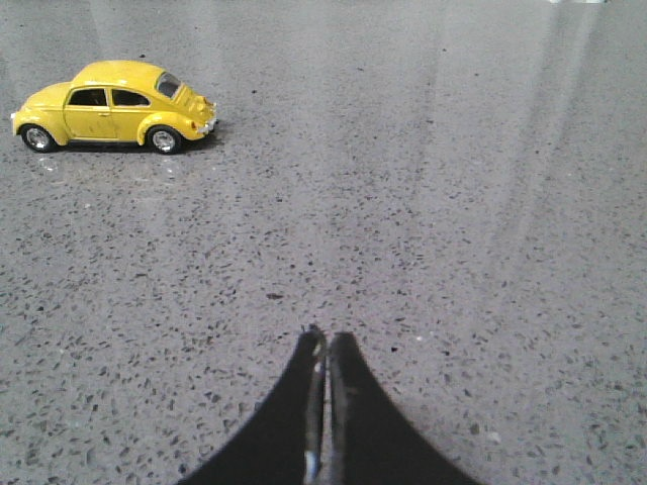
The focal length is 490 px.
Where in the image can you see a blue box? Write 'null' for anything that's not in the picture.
null

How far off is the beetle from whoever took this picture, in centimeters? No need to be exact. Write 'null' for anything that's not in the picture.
27 centimetres.

